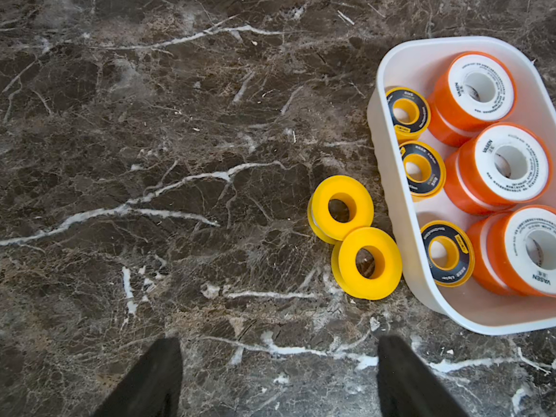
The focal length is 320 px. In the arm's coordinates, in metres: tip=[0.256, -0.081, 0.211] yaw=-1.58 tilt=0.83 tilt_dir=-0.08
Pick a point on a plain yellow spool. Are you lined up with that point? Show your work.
Plain yellow spool: pixel (368, 238)
Spot straight below the gripper: (260, 315)
Gap right in the image ~ 0.095 m
Gap up in the image ~ 0.060 m
Image right, in the arm's axes = (cos(yaw), sin(yaw)) = (cos(-1.58), sin(-1.58)) = (-0.009, -1.000)
Image up, in the arm's axes = (-sin(yaw), cos(yaw)) = (1.000, -0.009)
Move = gap right * image right + gap up * image up = 0.095 * (-0.009, -1.000) + 0.060 * (1.000, -0.009) = (0.059, -0.096) m
New position = tip + move = (0.256, -0.081) + (0.059, -0.096) = (0.315, -0.177) m
Length of the move = sqrt(0.059**2 + (-0.096)**2) = 0.113 m
Lined up (within 0.02 m)? 0.113 >= 0.02, so no
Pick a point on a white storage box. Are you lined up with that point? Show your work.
White storage box: pixel (413, 65)
Spot straight below the gripper: (260, 315)
Gap right in the image ~ 0.155 m
Gap up in the image ~ 0.225 m
Image right, in the arm's axes = (cos(yaw), sin(yaw)) = (cos(-1.58), sin(-1.58)) = (-0.009, -1.000)
Image up, in the arm's axes = (-sin(yaw), cos(yaw)) = (1.000, -0.009)
Move = gap right * image right + gap up * image up = 0.155 * (-0.009, -1.000) + 0.225 * (1.000, -0.009) = (0.224, -0.157) m
New position = tip + move = (0.256, -0.081) + (0.224, -0.157) = (0.480, -0.238) m
Length of the move = sqrt(0.224**2 + (-0.157)**2) = 0.274 m
Lined up (within 0.02 m)? 0.274 >= 0.02, so no
